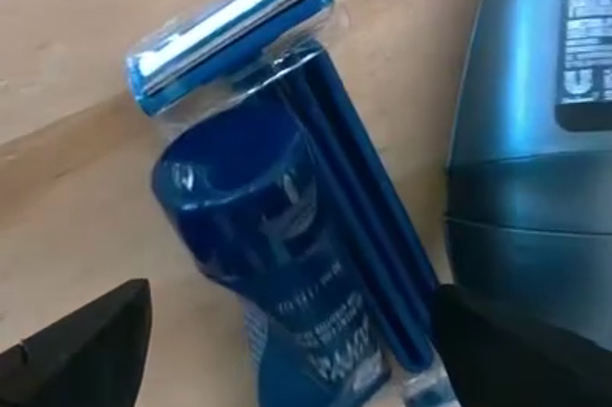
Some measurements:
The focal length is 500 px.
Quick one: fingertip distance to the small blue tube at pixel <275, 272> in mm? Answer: about 23mm
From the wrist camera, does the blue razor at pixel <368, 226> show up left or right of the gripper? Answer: right
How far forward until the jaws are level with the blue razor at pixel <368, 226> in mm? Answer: about 12mm
